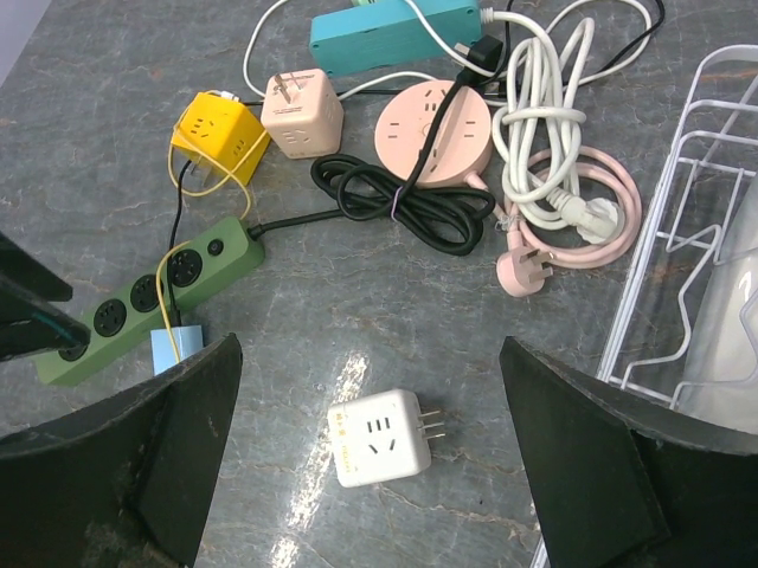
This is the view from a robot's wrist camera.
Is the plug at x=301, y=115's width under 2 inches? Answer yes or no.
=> no
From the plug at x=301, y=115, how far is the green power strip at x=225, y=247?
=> 5.4 inches
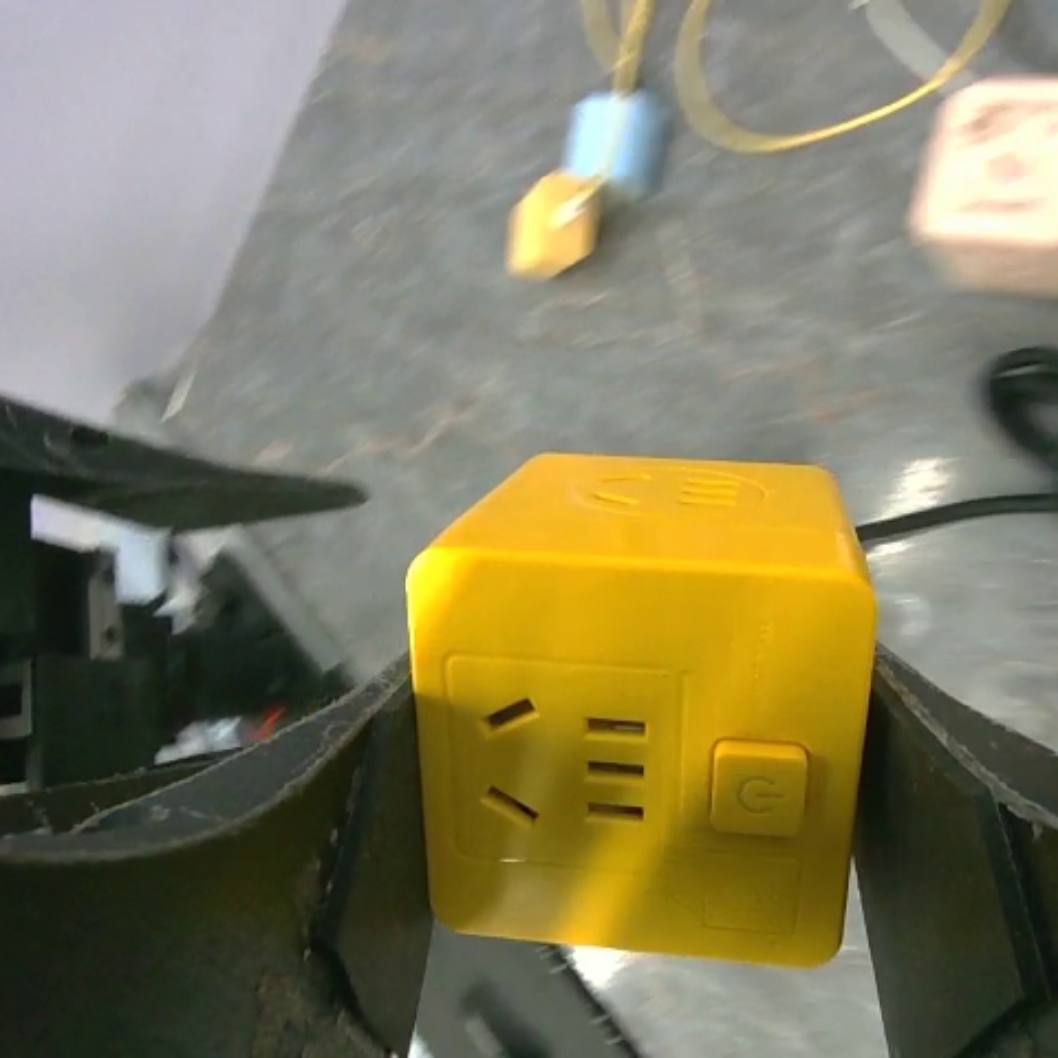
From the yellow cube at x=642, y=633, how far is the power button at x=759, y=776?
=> 0.9 inches
